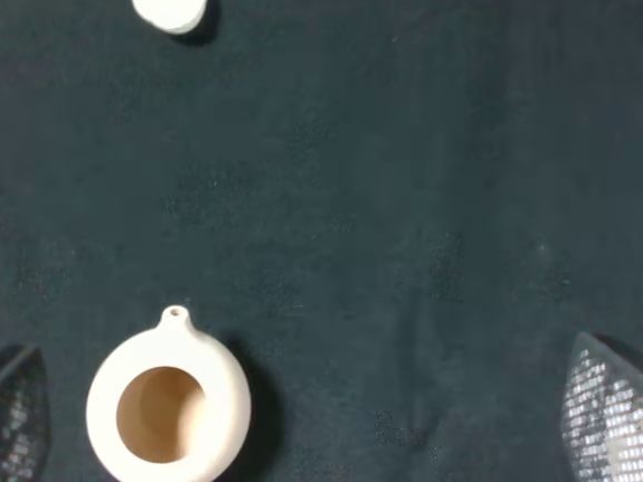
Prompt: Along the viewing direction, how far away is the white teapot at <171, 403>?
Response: Around 39.4 cm.

